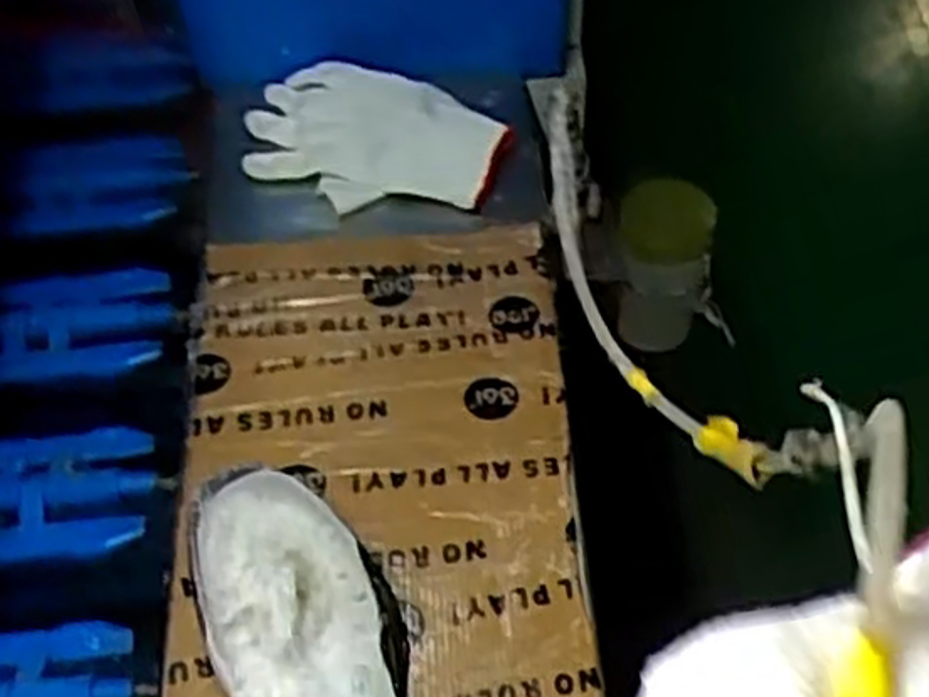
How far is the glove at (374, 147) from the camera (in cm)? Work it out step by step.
Endpoints: (247, 111), (489, 181)
Physical size ≈ 18.7 cm
Size in pixels = sqrt((489 - 247)^2 + (181 - 111)^2) = 252 px
Focal length ≈ 1170 px
Depth = focal length * physical size / size in pixels = 1170 * 18.7 / 252 = 86.8 cm
